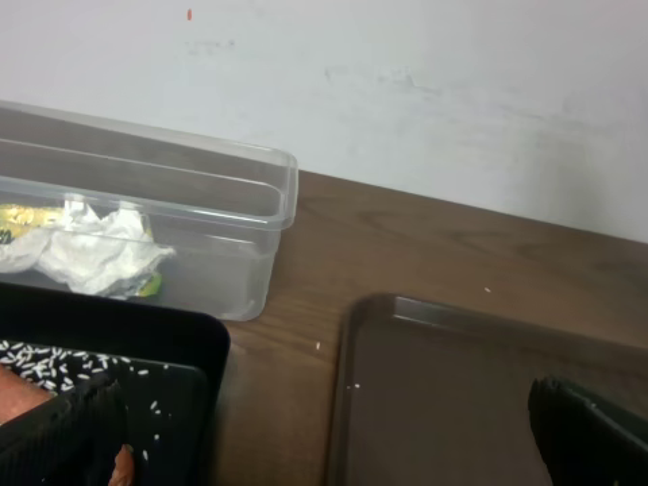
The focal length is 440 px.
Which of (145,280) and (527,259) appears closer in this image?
(145,280)

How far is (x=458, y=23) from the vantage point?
1.700ft

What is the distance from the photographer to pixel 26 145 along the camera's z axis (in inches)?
15.00

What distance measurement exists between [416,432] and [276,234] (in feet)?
0.53

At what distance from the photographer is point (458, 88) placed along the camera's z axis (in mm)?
554

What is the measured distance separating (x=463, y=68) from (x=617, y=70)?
18.8cm

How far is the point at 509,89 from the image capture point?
1.805 ft

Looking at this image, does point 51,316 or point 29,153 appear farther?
point 29,153

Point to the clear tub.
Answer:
(230, 161)

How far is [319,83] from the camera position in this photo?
562 mm

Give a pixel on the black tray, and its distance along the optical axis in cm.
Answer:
[162, 336], 28.5 cm

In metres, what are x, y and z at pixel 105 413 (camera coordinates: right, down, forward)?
(-0.046, 0.036, 0.092)

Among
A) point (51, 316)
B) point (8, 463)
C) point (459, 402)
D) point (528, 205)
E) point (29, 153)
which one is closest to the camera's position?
point (8, 463)

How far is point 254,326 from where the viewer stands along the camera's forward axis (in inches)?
13.42

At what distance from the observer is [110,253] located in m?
0.33

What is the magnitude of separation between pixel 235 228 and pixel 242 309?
0.07 meters

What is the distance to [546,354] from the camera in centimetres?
37.9

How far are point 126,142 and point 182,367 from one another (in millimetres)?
213

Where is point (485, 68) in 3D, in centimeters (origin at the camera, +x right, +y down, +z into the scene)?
(20.0, -21.7, 54.0)

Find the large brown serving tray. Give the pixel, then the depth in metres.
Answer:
(501, 378), 0.343 metres
